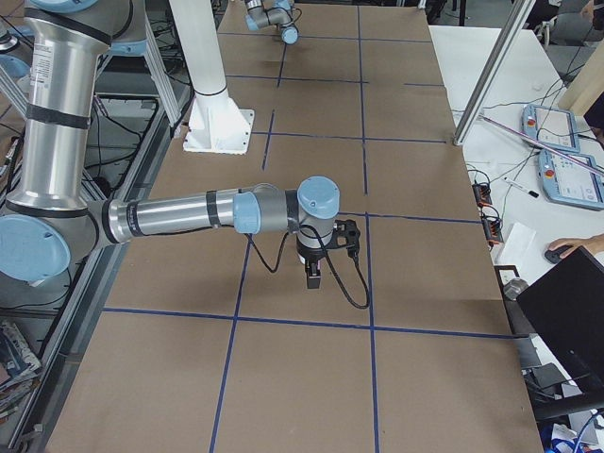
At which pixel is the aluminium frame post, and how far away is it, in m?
(514, 22), 1.029 m
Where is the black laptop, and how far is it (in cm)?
(563, 308), 83.9 cm
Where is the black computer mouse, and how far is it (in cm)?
(552, 256), 124.1 cm
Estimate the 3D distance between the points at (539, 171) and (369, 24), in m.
1.264
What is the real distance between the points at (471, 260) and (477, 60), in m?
1.399
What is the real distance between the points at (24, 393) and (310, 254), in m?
1.618
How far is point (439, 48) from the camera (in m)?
2.076
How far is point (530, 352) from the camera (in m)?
1.034
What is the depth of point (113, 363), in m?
0.953
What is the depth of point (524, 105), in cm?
175.9
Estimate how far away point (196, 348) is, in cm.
97.5
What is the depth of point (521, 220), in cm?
135.2
